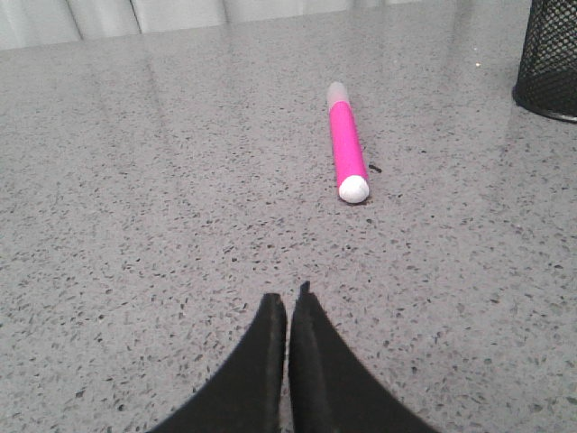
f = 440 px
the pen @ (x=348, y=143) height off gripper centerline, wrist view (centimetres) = 1.1 up
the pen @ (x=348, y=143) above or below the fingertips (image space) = above
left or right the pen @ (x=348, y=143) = right
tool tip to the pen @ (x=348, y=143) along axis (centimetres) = 15.4
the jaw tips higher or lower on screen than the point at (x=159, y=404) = higher
